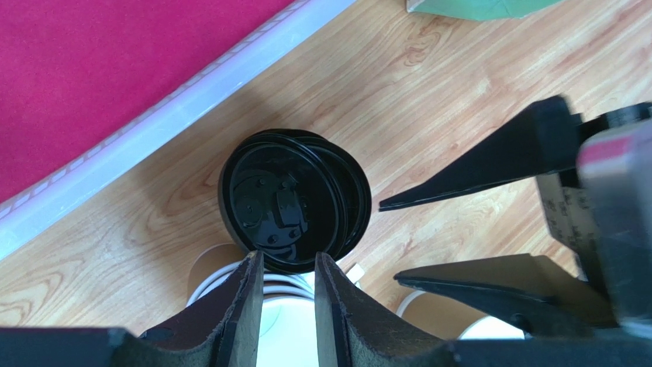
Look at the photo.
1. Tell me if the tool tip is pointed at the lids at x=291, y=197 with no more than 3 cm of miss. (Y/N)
N
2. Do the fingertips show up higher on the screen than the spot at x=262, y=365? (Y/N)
Y
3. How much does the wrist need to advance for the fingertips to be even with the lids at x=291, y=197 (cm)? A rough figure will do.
9
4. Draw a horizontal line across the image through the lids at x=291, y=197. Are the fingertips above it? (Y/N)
N
